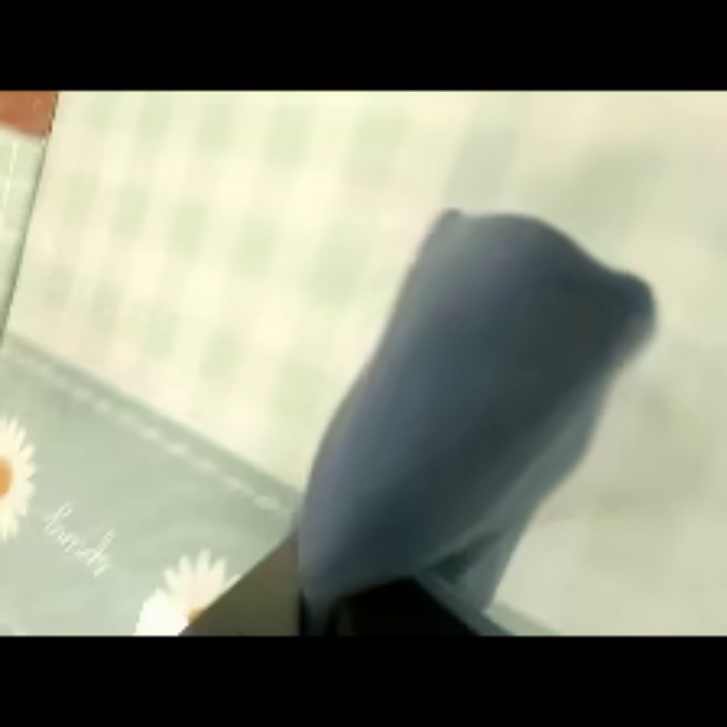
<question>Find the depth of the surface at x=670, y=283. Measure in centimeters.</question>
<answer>35.5</answer>
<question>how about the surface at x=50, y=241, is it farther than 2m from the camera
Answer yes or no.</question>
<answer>No.</answer>
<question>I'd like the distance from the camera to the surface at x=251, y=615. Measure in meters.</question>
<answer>0.138</answer>
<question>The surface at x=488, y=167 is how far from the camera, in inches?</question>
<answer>16.1</answer>
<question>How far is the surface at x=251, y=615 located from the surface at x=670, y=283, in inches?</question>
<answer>11.8</answer>
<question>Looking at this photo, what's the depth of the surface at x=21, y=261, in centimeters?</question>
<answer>71.2</answer>
